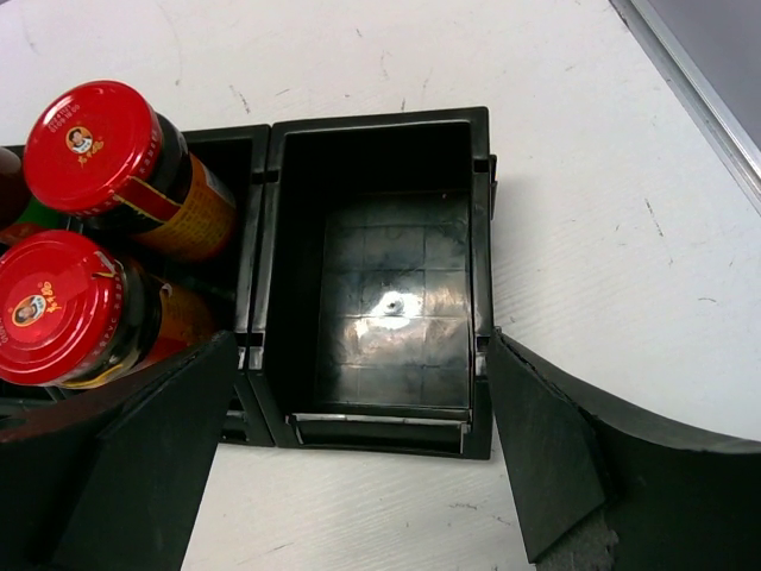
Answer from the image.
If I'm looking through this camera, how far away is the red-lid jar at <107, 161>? 20.3 centimeters.
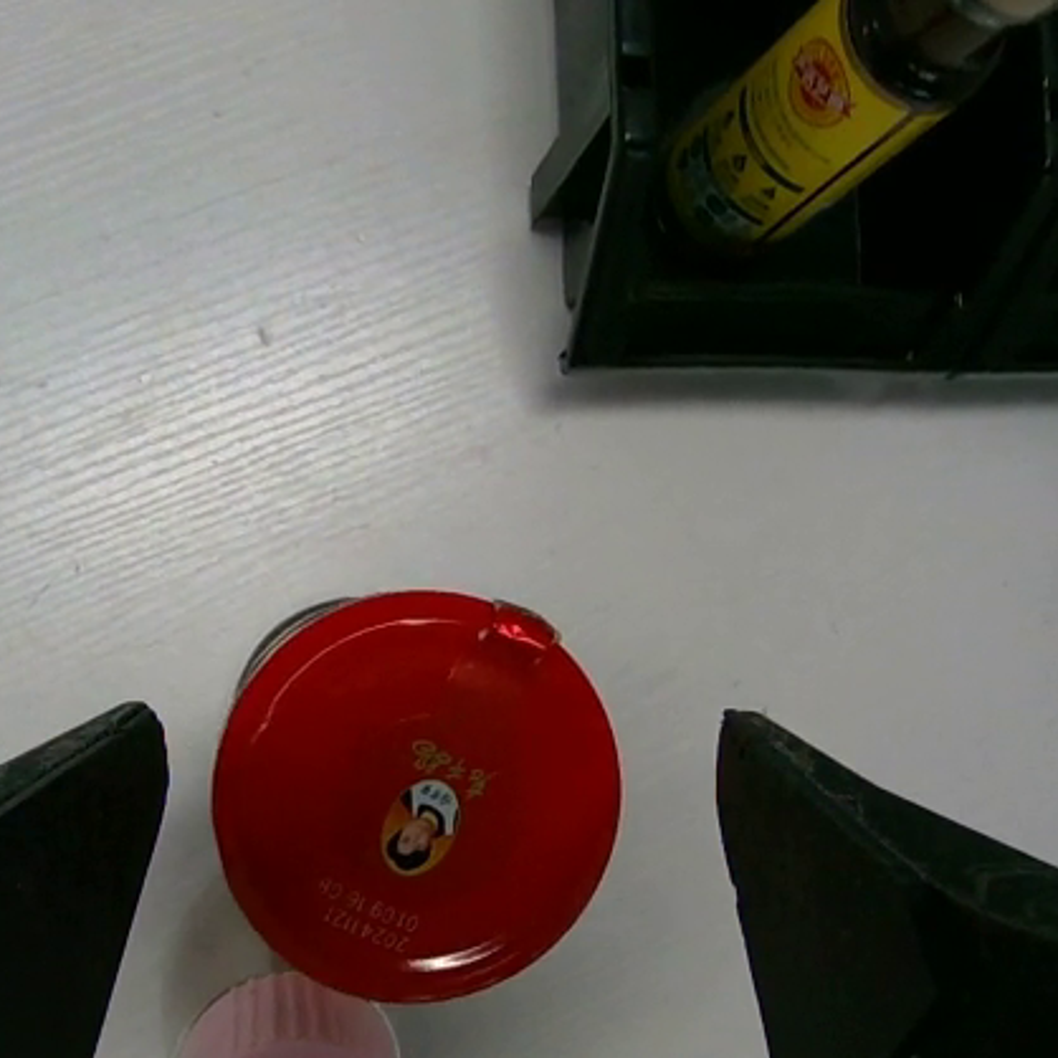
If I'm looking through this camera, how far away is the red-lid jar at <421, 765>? 15.3 centimeters.
